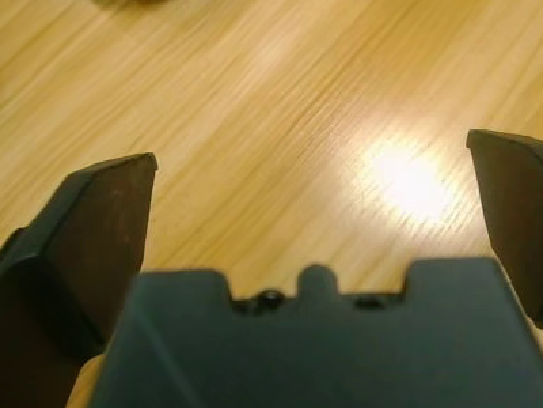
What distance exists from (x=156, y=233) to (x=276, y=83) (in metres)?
0.108

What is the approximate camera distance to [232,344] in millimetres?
50

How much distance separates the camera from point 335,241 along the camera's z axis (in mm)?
225

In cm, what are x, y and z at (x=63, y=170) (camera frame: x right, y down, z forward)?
(-11.1, -1.8, 22.5)

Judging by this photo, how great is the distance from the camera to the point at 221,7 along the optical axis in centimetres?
24.1

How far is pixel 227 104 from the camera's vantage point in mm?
234

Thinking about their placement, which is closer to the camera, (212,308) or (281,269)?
(212,308)

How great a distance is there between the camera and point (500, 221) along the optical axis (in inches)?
3.90

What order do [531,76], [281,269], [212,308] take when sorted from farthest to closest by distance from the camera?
[531,76], [281,269], [212,308]

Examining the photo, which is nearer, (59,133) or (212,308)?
(212,308)

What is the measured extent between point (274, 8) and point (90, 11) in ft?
0.352

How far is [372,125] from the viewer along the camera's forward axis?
235 mm

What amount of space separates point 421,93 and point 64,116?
20.7 centimetres

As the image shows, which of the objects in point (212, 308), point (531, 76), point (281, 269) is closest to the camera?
point (212, 308)

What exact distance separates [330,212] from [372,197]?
0.087 feet

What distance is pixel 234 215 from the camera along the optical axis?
0.739ft

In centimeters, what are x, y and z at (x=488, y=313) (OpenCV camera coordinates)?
(2.7, 1.4, 4.9)

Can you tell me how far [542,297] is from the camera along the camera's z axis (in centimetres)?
8.1

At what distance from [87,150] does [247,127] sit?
87 mm

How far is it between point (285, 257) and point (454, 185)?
0.357 feet

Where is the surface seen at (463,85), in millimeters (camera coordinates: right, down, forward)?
(120, -75, 241)

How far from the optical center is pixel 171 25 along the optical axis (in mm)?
239

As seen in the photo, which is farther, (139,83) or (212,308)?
(139,83)
